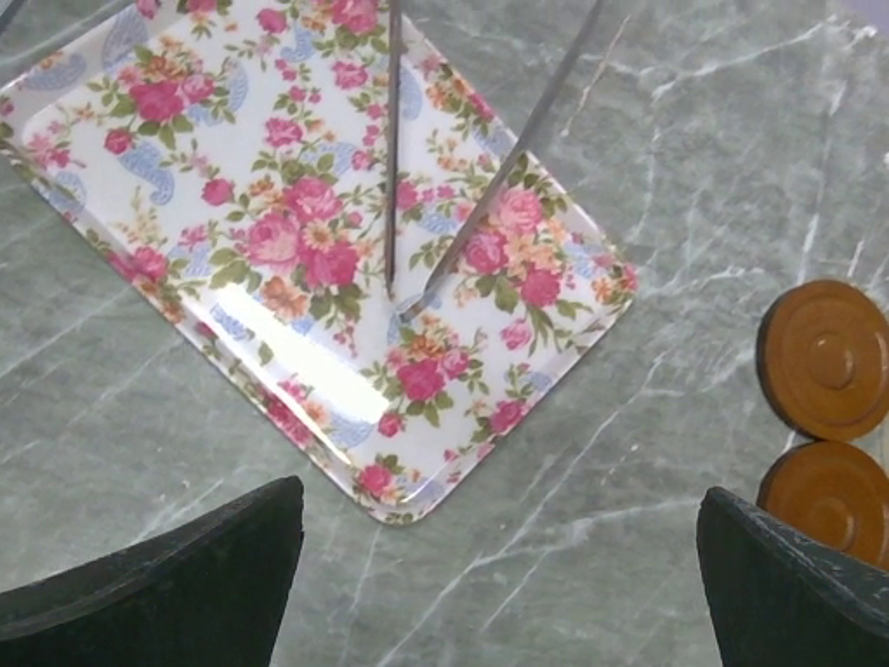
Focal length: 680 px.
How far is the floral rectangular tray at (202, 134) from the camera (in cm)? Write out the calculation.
True size ≈ 21.6 cm
Opposite edges: (182, 333), (449, 66)
Size in the image = √((449 - 182)² + (333 - 66)²) = 378 px
Depth = focal length × true size / size in the image = 680 × 21.6 / 378 = 38.9 cm
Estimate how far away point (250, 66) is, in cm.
37.3
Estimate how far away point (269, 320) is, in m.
0.36
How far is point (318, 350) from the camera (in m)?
0.37
